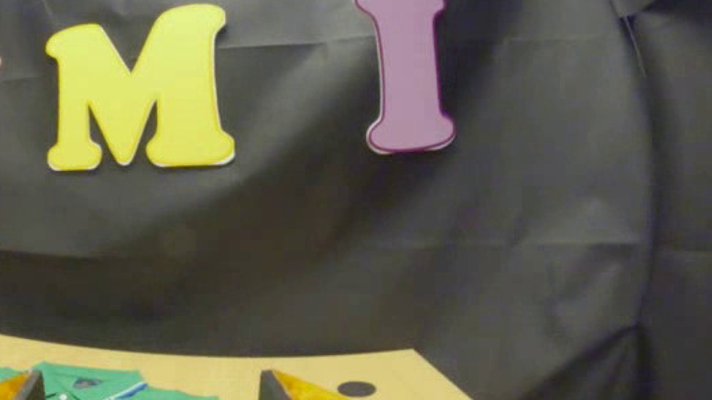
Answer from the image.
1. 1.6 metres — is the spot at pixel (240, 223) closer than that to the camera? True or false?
True.
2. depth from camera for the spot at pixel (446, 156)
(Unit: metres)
Around 0.693 metres.
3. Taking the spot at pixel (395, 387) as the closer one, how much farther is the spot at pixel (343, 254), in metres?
Around 0.119 metres.
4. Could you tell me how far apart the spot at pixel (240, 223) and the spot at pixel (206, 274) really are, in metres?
Around 0.113 metres.
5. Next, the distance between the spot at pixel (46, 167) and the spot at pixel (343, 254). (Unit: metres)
Around 0.543 metres.
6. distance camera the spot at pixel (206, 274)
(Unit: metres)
Around 0.665 metres.
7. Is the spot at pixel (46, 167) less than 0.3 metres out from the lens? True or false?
False.
